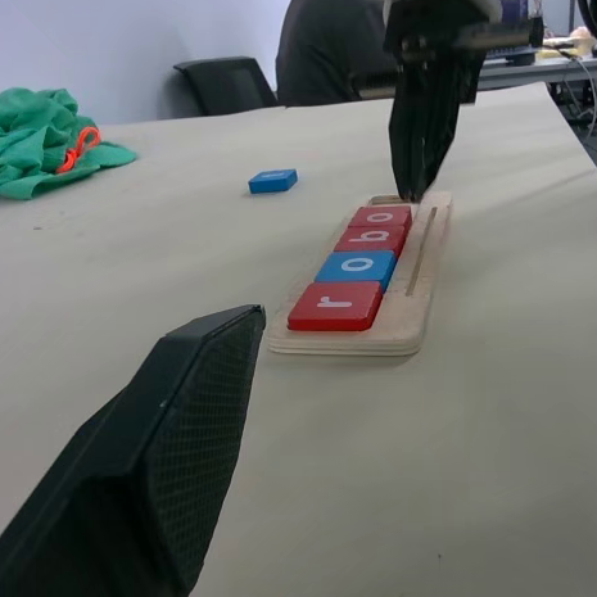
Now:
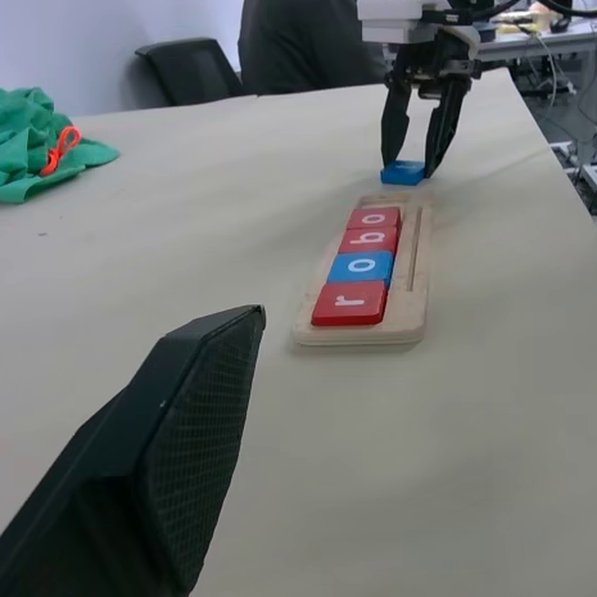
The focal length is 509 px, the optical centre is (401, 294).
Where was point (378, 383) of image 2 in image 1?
[356, 401]
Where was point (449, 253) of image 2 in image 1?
[463, 257]
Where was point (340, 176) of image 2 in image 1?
[354, 179]
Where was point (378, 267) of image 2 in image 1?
[375, 267]
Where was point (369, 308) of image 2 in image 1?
[357, 312]
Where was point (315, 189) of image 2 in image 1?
[325, 190]
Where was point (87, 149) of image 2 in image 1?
[106, 150]
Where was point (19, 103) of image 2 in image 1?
[43, 103]
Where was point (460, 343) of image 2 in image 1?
[463, 358]
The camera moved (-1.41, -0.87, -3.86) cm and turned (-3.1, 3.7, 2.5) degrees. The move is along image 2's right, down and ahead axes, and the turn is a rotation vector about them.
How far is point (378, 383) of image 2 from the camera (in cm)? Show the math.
In image 1: (356, 401)
Lens distortion: small
Without the rotation = (356, 401) rotated by (3.1, -3.7, -2.5) degrees = (327, 376)
Disparity in x = 327 - 378 = -51 px
Pixels from centre = 327 - 401 = -74 px
Depth = (focal length · move right - pixels from centre · move ahead) / disparity = (509 · (-1.41) - (-74) · (-3.86)) / (-51) = (-717.69 - 285.64) / (-51) = -1003.33 / (-51) = 19.7 cm
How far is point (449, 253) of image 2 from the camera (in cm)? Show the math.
In image 1: (463, 257)
Lens distortion: small
Without the rotation = (463, 257) rotated by (3.1, -3.7, -2.5) degrees = (428, 228)
Disparity in y = 228 - 253 = -25 px
Pixels from centre = 228 - 294 = -66 px
Depth = (focal length · move down - pixels from centre · move ahead) / disparity = (509 · (-0.87) - (-66) · (-3.86)) / (-25) = (-442.83 - 254.76) / (-25) = -697.59 / (-25) = 27.9 cm
